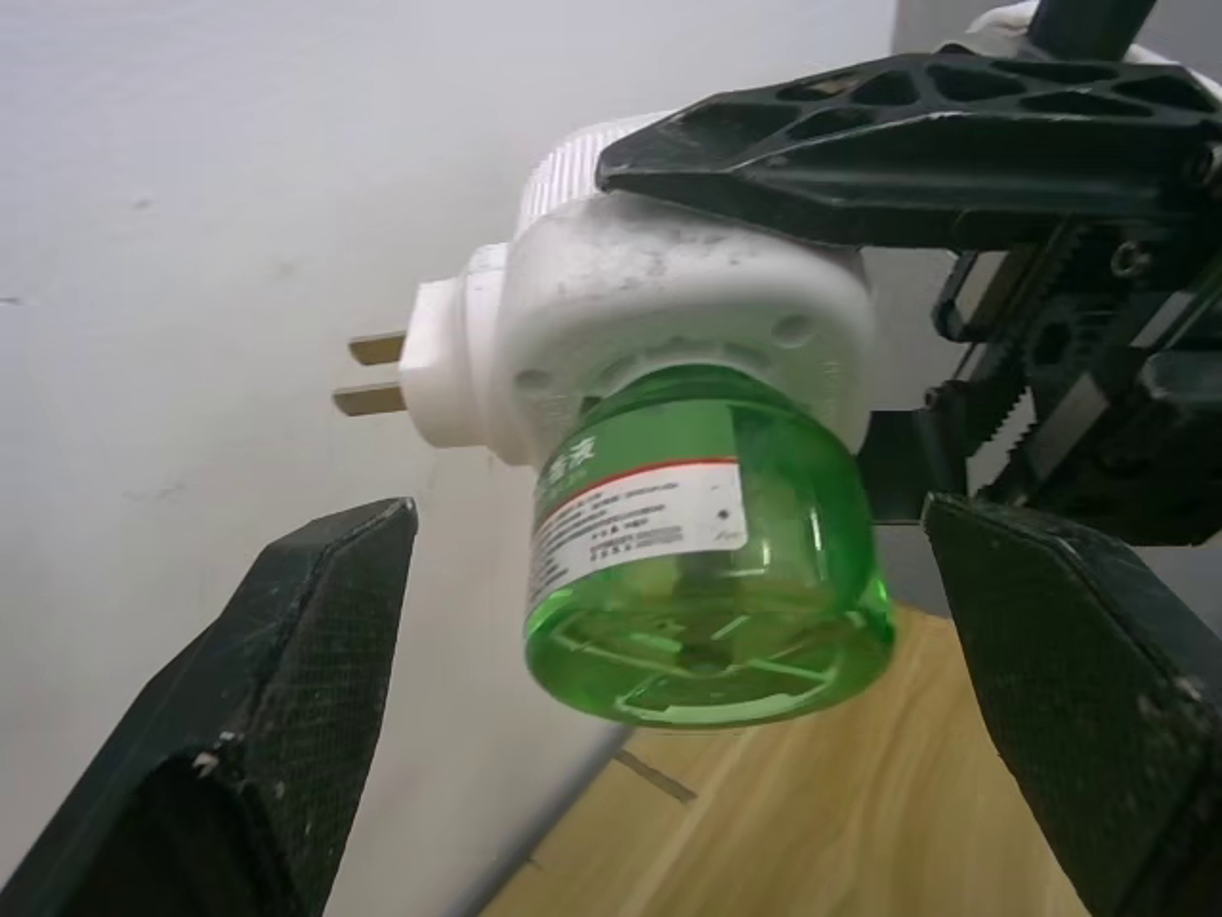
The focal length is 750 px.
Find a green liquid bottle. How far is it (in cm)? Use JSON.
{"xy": [707, 587], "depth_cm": 7.7}
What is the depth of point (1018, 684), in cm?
7.9
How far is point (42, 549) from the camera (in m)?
0.140
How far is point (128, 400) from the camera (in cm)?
14.7
